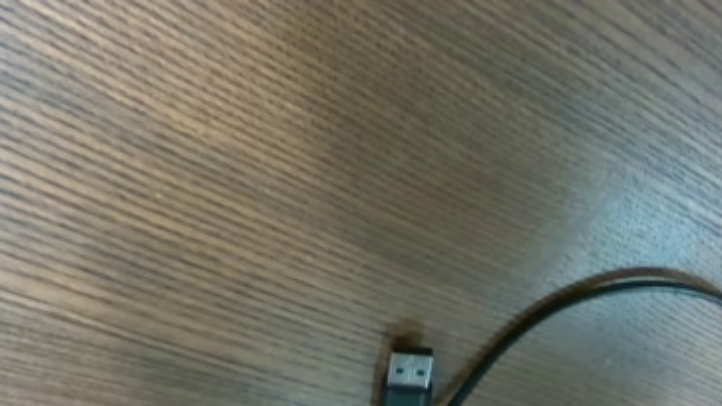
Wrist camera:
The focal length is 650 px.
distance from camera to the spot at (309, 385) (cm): 18.3
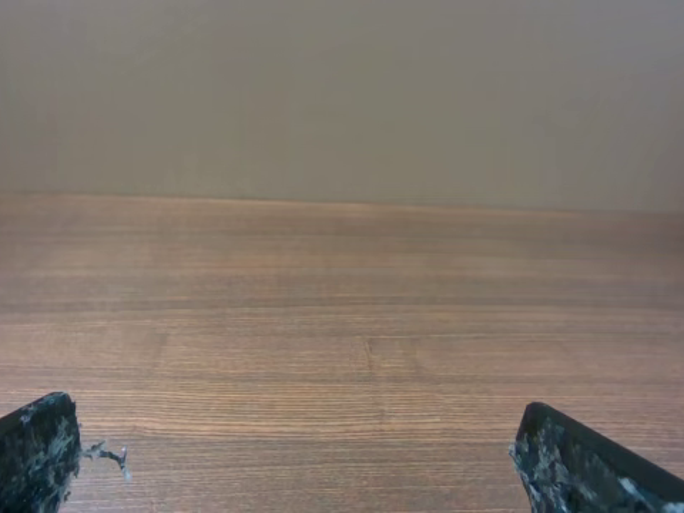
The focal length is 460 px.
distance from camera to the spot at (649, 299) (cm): 48.6
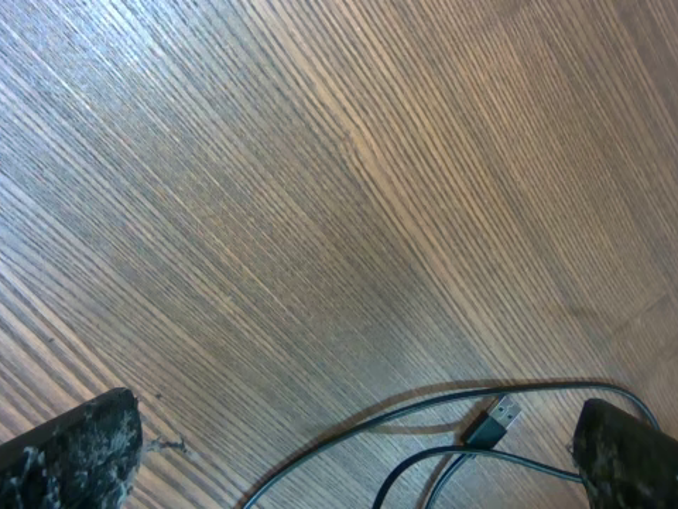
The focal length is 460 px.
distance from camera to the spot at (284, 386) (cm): 19.8
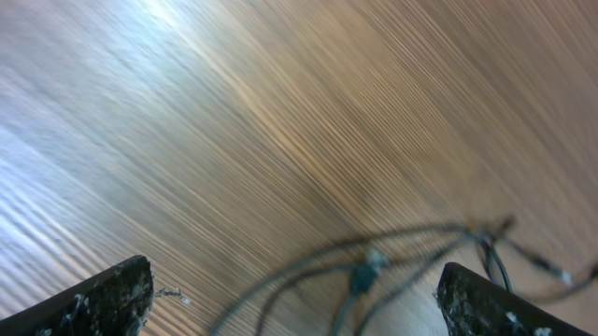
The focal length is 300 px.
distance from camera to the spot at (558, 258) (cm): 24.9
